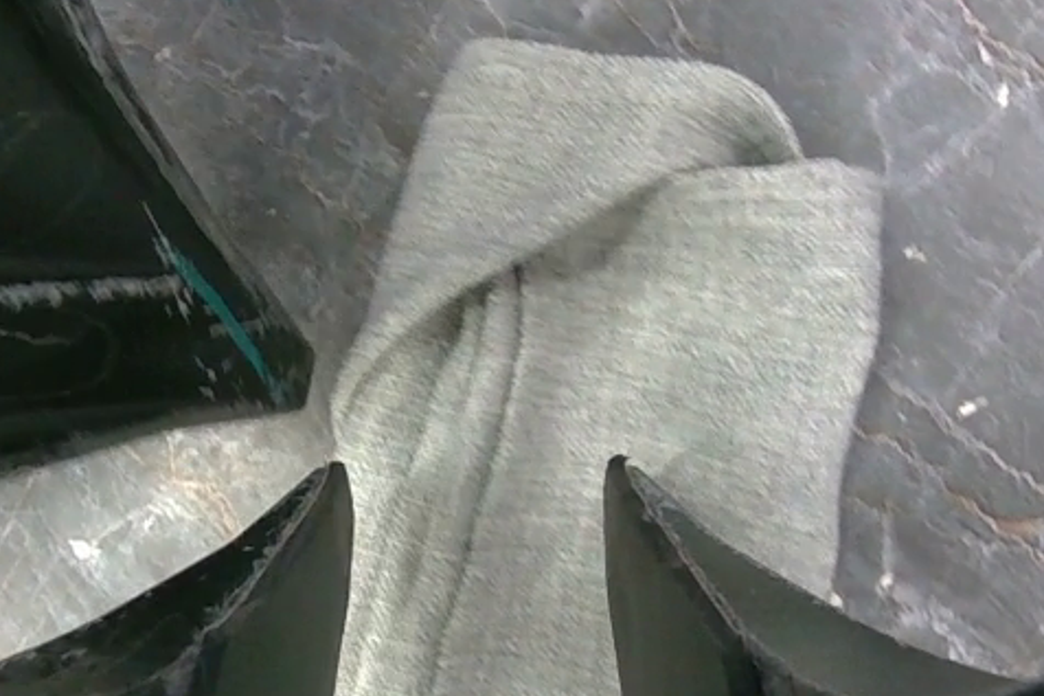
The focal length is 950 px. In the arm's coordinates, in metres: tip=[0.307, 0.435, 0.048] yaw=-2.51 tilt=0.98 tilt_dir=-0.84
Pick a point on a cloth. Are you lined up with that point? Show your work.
Cloth: pixel (659, 288)
Going straight down, the gripper lands at: (491, 482)
Offset right in the picture ≈ 0.030 m
Offset up in the picture ≈ 0.034 m
Picture right, in the arm's axes = (cos(yaw), sin(yaw)) = (cos(-2.51), sin(-2.51)) = (-0.807, -0.590)
Picture up, in the arm's axes = (-sin(yaw), cos(yaw)) = (0.590, -0.807)
Move = offset right × picture right + offset up × picture up = 0.030 × (-0.807, -0.590) + 0.034 × (0.590, -0.807) = (-0.004, -0.045) m
Goal = tip + move = (0.307, 0.435) + (-0.004, -0.045) = (0.303, 0.390) m
Distance to move = √((-0.004)² + (-0.045)²) = 0.045 m
Lined up (within 0.02 m)? 0.045 ≥ 0.02, so no
